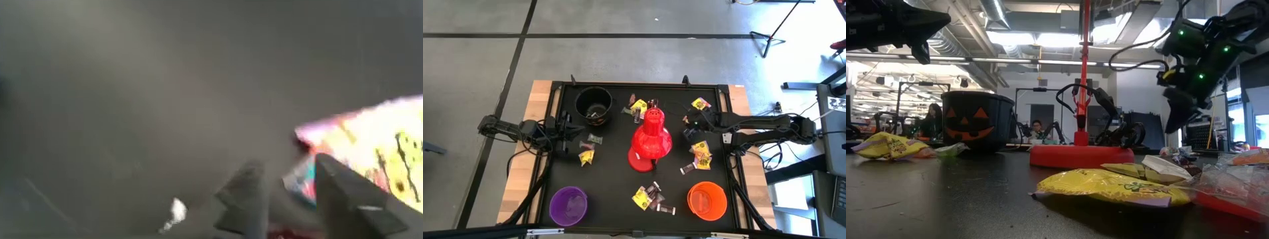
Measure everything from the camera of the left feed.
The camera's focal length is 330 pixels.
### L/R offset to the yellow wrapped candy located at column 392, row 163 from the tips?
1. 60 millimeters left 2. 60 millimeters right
2

